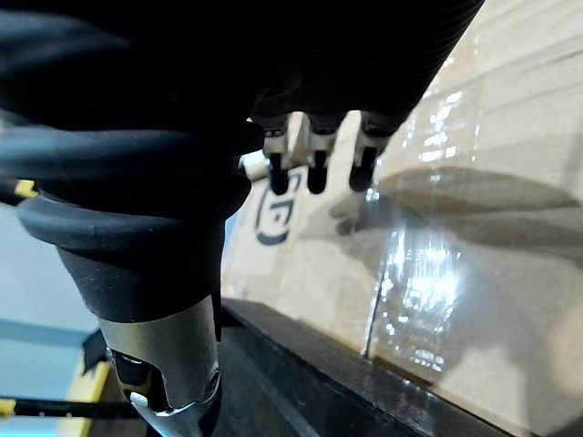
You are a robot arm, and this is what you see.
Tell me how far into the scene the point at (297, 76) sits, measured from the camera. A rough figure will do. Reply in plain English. The depth is 3 inches.
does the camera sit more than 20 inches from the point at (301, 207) No.
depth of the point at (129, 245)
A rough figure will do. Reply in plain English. Around 2 inches.
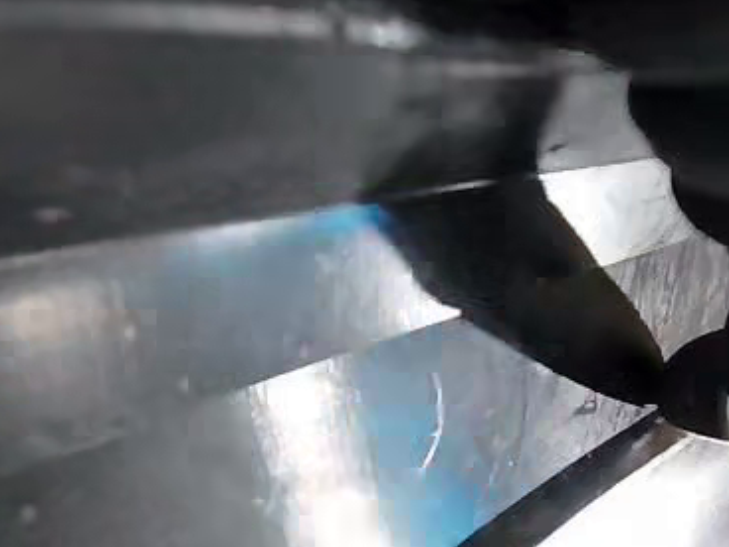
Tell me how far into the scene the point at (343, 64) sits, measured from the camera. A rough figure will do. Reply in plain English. The depth is 3 inches.
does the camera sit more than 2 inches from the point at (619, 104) Yes.
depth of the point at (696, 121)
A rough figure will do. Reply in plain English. Around 3 inches.
